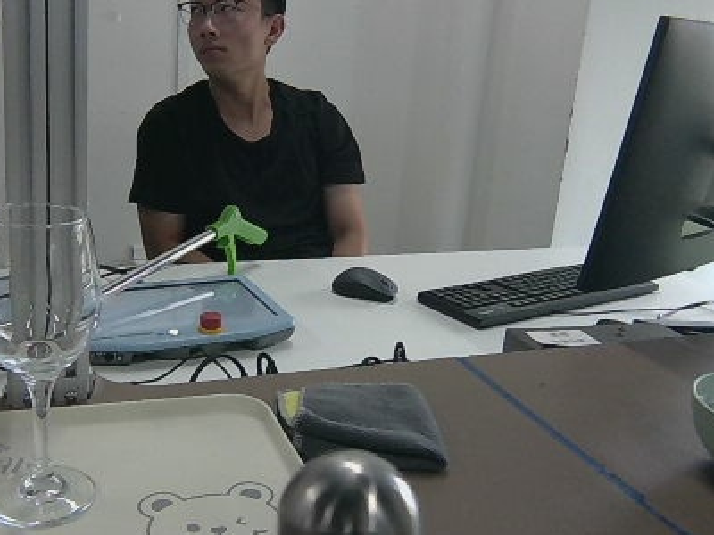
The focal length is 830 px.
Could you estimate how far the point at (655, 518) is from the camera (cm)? Roughly 60.3 cm.
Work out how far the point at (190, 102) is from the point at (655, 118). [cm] Roughly 102.7 cm.
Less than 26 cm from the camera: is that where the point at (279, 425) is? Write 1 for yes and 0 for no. 0
